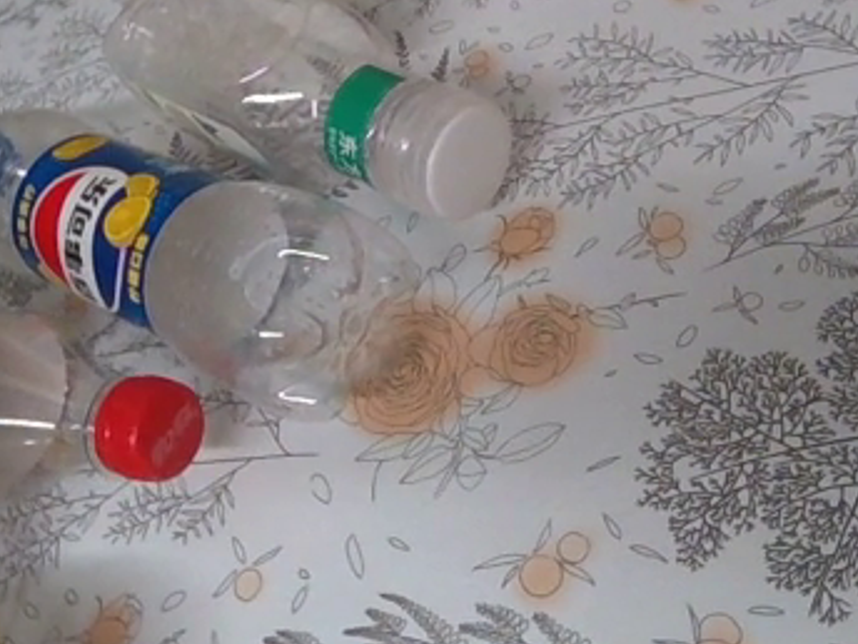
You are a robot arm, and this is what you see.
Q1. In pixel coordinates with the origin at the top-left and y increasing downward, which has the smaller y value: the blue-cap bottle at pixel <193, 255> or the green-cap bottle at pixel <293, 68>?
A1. The green-cap bottle.

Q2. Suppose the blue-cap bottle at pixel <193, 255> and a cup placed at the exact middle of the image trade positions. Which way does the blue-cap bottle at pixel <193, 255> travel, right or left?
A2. Right.

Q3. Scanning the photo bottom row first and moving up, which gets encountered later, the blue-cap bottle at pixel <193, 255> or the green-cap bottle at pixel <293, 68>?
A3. The green-cap bottle.

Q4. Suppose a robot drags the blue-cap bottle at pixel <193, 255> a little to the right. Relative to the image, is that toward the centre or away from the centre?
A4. Toward the centre.

